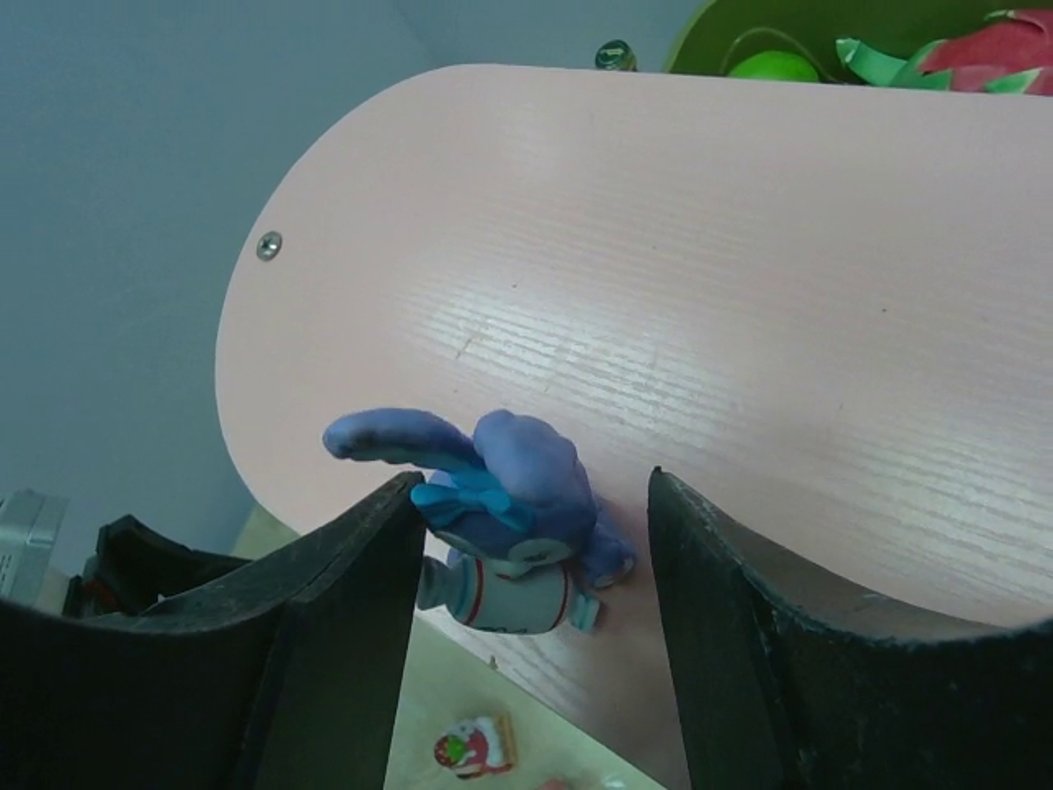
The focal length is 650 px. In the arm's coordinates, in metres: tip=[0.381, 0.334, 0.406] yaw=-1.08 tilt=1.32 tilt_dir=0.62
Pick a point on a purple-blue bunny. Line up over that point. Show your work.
Purple-blue bunny: at (524, 514)
Going straight down, the gripper lands at: (533, 482)
Gap right in the picture ≈ 0.006 m
Gap up in the picture ≈ -0.011 m
Picture right, in the arm's axes = (cos(yaw), sin(yaw)) = (cos(-1.08), sin(-1.08)) = (0.471, -0.882)
Picture up, in the arm's axes = (-sin(yaw), cos(yaw)) = (0.882, 0.471)
Move = gap right × picture right + gap up × picture up = 0.006 × (0.471, -0.882) + (-0.011) × (0.882, 0.471) = (-0.007, -0.010) m
New position = tip + move = (0.381, 0.334) + (-0.007, -0.010) = (0.374, 0.324) m
Distance to move = √((-0.007)² + (-0.010)²) = 0.012 m
Already lined up (within 0.02 m)? 0.012 < 0.02, so yes
